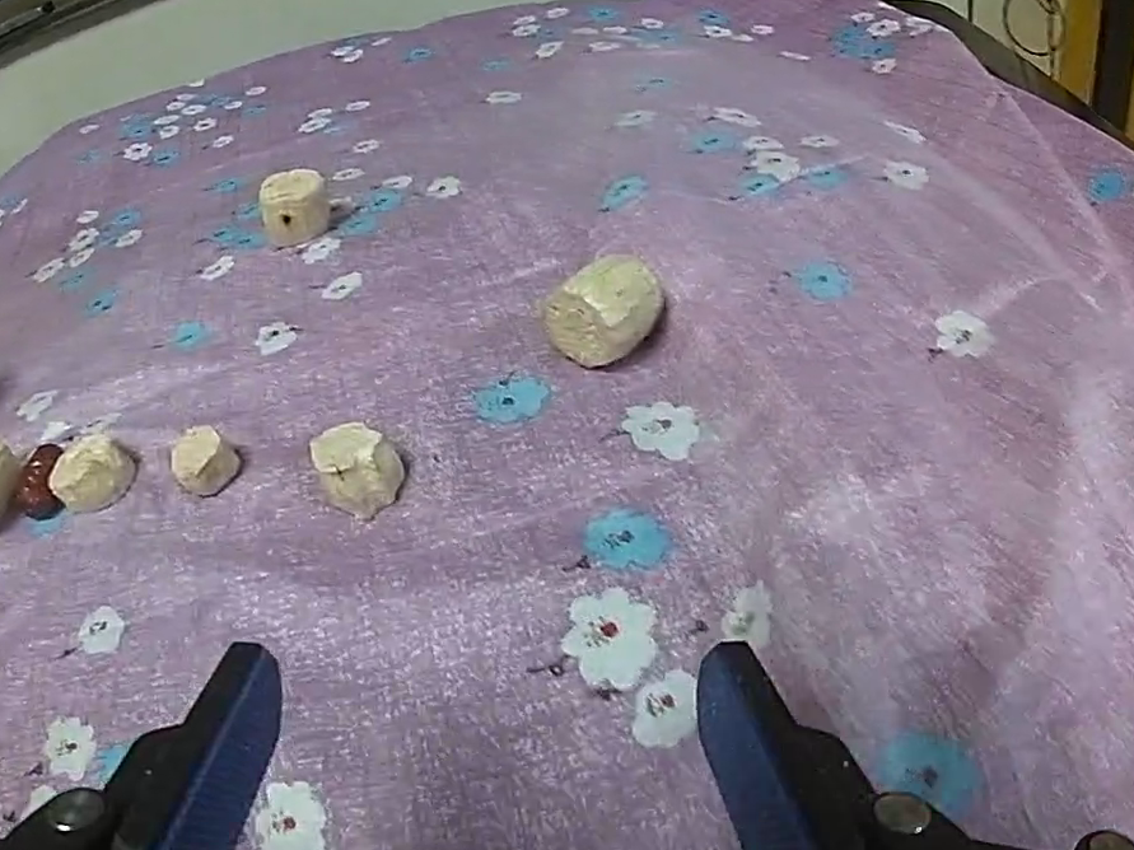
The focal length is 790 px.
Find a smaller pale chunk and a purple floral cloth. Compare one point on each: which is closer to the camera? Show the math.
Smaller pale chunk: at (355, 462), depth ≈ 21.2 cm
Purple floral cloth: at (1055, 496), depth ≈ 15.6 cm
Compare the depths: 15.6 < 21.2
Answer: purple floral cloth
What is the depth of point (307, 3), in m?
1.139
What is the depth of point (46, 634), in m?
0.207
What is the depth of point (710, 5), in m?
0.522
